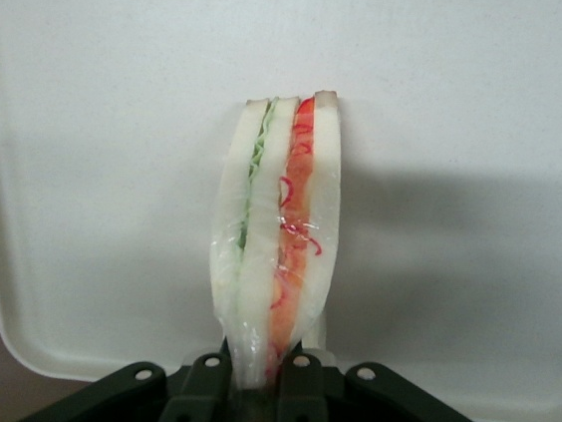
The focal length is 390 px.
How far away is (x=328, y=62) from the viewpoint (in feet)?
0.636

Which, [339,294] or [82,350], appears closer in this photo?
[339,294]

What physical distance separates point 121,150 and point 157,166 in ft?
0.074

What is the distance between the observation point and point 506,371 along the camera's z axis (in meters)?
0.232

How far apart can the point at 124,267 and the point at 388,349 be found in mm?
172

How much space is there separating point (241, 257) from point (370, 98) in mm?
113

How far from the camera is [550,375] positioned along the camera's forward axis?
0.229 metres

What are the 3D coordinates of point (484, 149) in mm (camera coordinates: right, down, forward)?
(106, -32, 196)

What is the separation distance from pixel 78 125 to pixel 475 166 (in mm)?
219

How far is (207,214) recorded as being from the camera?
0.227 meters

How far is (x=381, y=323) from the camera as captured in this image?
0.233m

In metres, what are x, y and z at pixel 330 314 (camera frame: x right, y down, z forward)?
(0.030, 0.063, 0.235)

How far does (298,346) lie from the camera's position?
5.07 inches

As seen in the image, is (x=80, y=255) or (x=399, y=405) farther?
(x=80, y=255)

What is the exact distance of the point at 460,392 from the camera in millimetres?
241

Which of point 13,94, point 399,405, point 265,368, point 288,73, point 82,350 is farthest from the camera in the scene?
point 82,350

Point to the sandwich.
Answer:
(279, 227)

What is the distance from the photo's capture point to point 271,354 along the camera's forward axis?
0.120 metres
